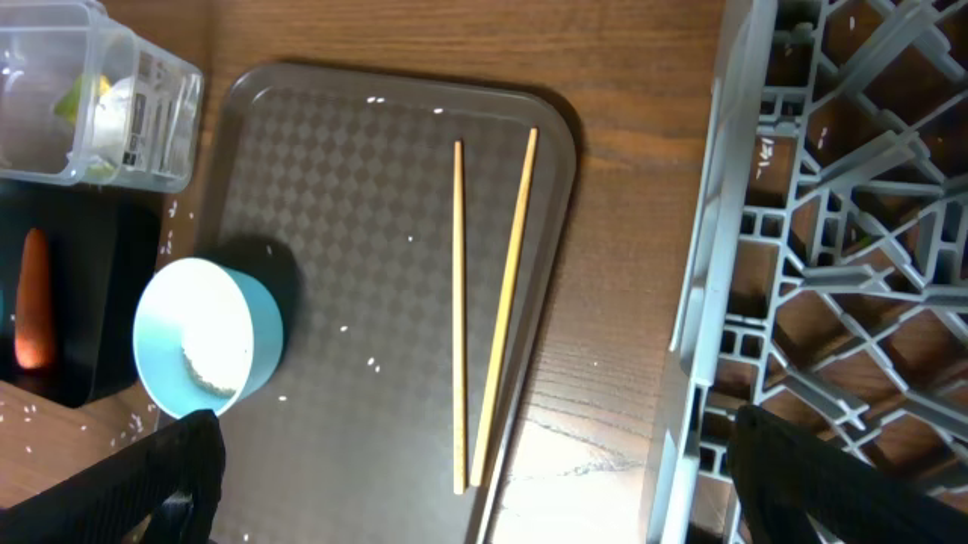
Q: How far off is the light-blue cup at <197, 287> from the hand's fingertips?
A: Approximately 37.6cm.
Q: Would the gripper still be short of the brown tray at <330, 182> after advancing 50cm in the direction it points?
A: No
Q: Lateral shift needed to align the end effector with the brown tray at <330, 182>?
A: Around 11.7cm to the left.
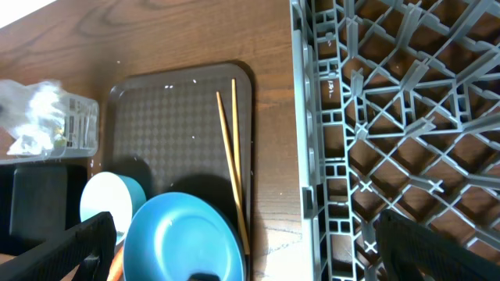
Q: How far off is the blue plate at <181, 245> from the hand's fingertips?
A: Approximately 34.9cm.
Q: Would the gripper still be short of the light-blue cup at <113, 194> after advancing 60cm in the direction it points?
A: No
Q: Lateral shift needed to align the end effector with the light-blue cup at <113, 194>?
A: Around 23.9cm to the left.
